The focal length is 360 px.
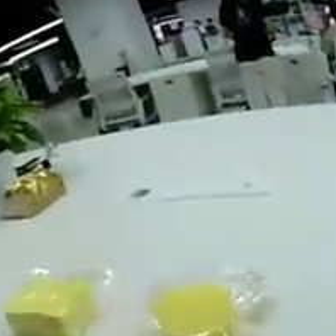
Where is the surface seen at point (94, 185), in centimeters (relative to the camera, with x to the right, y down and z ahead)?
(-17.3, 4.2, 82.8)

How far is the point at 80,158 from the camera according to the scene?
1.112 meters

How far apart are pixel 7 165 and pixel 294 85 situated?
2648mm

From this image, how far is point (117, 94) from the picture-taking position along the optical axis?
3607 mm

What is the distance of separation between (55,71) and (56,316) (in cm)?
614.9

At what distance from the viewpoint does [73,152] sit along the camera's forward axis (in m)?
1.246

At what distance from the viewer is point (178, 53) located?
19.154 feet

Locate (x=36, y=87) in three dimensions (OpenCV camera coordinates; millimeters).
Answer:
(-2165, -1466, 5879)

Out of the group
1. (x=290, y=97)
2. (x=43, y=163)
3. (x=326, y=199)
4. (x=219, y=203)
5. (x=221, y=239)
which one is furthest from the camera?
(x=290, y=97)

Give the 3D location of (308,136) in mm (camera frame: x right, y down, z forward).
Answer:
(342, -89, 817)

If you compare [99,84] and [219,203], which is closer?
[219,203]

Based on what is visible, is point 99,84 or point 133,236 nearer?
point 133,236

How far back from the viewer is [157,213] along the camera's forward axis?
609 mm

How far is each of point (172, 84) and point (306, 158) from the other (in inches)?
107.21

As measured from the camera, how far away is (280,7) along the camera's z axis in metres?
5.758

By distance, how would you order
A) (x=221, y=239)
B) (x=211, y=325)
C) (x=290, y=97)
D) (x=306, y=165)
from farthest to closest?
(x=290, y=97) → (x=306, y=165) → (x=221, y=239) → (x=211, y=325)

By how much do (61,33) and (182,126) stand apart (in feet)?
17.874

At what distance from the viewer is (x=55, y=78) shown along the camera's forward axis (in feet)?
19.526

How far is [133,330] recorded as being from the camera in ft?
1.134

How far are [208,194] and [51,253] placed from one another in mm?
289

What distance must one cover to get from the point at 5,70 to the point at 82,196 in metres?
5.759

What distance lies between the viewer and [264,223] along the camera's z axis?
1.648ft
